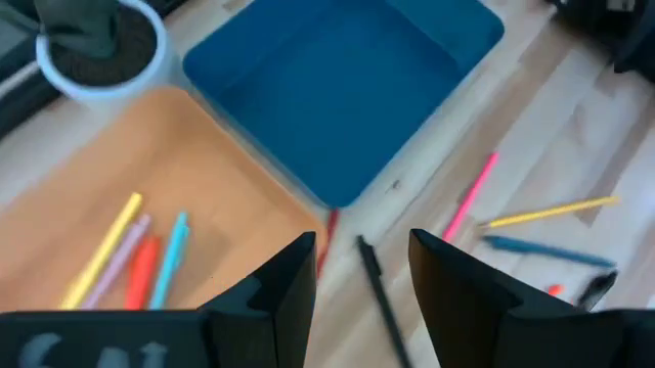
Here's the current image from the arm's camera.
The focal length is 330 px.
Aligning the fingers with the red pen at (144, 265), as seen in the wrist camera, takes a vertical move of 0.105 meters down.
The pink pencil at (455, 223) lies ahead of the gripper tips, along the gripper axis, by 0.207 meters.
Distance from the fingertips to the light blue pen at (174, 257): 0.238 meters.
Laterally, the pink pencil at (455, 223) lies away from the gripper tips by 0.116 meters right.
